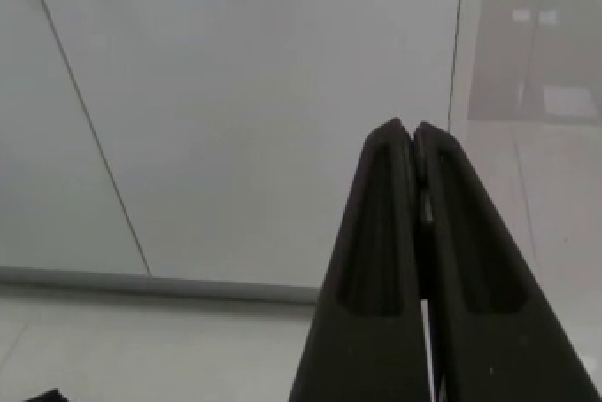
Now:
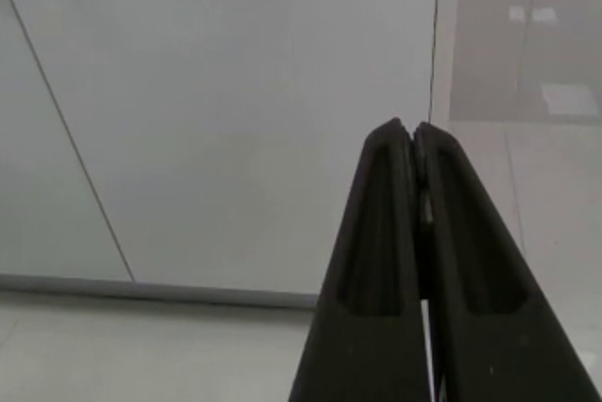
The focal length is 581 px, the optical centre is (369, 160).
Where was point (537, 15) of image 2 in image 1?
[543, 17]
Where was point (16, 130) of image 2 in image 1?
[39, 123]
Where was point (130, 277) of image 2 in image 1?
[147, 271]
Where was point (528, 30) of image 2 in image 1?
[536, 32]
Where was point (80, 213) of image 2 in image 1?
[99, 206]
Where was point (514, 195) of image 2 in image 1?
[522, 194]
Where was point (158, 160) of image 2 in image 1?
[178, 154]
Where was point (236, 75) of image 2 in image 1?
[259, 70]
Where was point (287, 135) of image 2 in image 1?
[307, 130]
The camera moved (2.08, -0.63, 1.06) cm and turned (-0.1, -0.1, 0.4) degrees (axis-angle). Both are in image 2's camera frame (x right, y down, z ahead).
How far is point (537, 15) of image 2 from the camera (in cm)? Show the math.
Same point in image 1: (543, 17)
Lens distortion: small
With the camera's turn undone = (543, 17) rotated by (0.1, 0.1, -0.4) degrees = (543, 15)
Parallax in x = 543 - 537 = 6 px, too small to triangulate
Estimated depth: about 112.2 cm
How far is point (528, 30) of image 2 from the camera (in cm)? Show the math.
Same point in image 1: (536, 32)
Lens distortion: small
With the camera's turn undone = (536, 32) rotated by (0.1, 0.1, -0.4) degrees = (536, 30)
Parallax in x = 536 - 528 = 8 px, too small to triangulate
Estimated depth: about 114.4 cm
